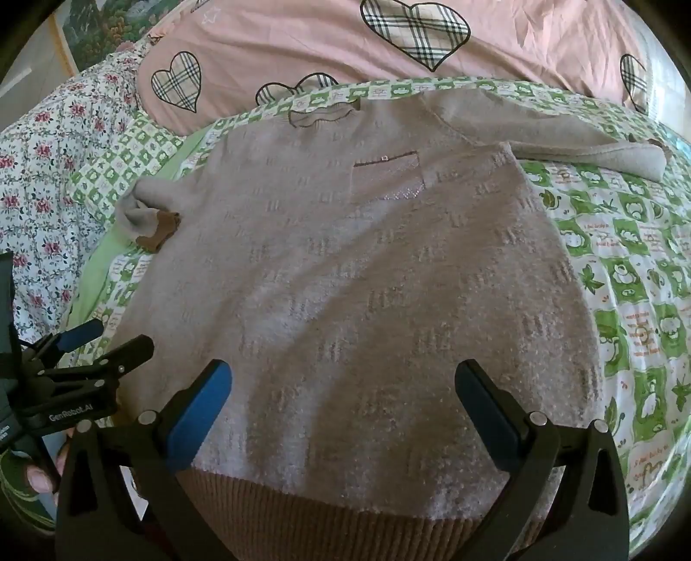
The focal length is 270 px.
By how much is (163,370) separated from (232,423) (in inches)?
3.75

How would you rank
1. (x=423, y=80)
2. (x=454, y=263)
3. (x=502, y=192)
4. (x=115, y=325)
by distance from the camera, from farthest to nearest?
(x=423, y=80), (x=115, y=325), (x=502, y=192), (x=454, y=263)

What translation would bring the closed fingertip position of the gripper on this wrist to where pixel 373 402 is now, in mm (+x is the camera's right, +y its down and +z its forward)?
(16, 30, 10)

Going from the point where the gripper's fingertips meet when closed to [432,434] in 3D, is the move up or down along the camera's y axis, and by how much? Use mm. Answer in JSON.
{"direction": "down", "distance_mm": 38}

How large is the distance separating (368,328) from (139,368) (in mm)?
237

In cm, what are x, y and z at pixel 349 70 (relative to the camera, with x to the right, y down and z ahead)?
(1.3, -43.8, 41.5)

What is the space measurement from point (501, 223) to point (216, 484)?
0.290 meters

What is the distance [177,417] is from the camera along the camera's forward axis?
0.063 metres

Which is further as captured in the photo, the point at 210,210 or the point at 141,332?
the point at 210,210

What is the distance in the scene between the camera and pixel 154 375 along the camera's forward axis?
19.6cm

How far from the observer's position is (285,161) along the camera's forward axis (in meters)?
0.343

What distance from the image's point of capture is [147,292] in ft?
0.900

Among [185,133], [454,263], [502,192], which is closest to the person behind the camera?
[454,263]

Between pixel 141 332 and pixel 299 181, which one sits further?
pixel 299 181

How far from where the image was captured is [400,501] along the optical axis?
97 mm

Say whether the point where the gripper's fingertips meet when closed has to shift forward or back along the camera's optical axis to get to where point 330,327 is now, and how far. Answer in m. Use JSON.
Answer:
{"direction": "forward", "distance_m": 0.054}

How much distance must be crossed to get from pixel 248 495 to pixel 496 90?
62.2 centimetres

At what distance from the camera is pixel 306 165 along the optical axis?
12.76 inches

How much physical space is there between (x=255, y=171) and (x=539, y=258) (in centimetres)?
36.5

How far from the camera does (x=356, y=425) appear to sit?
0.134 metres

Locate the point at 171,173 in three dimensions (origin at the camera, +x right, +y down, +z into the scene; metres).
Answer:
(-0.412, -0.268, 0.502)

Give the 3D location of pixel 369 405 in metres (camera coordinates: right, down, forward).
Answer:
(0.015, 0.068, 0.139)

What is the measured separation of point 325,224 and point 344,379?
0.155 m

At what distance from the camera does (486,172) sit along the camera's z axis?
8.58 inches

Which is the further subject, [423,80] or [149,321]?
[423,80]

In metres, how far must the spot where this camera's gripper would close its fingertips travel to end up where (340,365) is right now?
0.037

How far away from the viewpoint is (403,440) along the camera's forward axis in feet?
0.386
